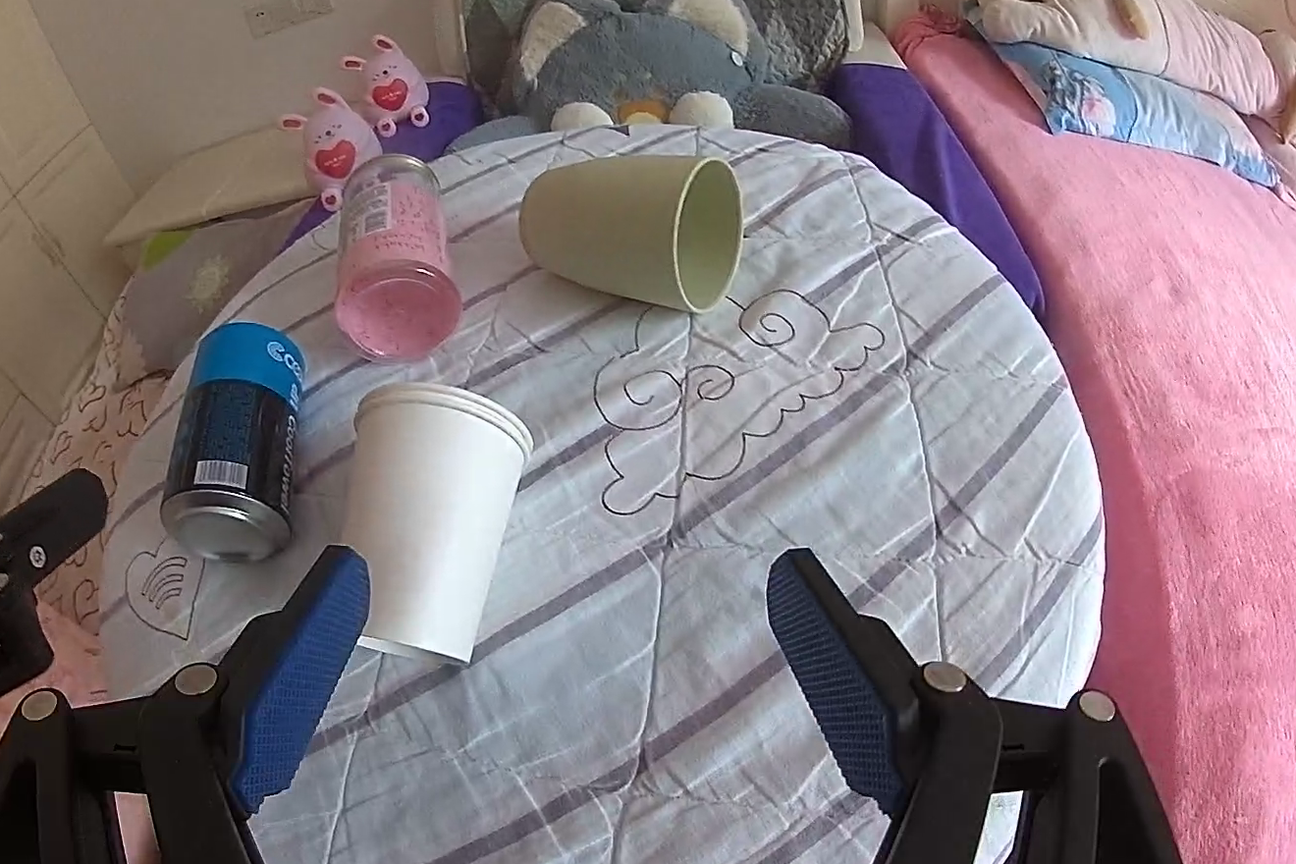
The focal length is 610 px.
Question: Compute the real length of the sage-green plastic cup at (650, 229). [meters]
Answer: 0.12 metres.

Question: What does the sage-green plastic cup at (650, 229) measure across, in meters?
Answer: 0.07 metres.

Question: The white paper cup at (437, 459) is how far from the camera, in meters?
Answer: 0.21 metres.

Question: Which is closer: the sage-green plastic cup at (650, 229), the pale striped quilted cloth?
Answer: The pale striped quilted cloth.

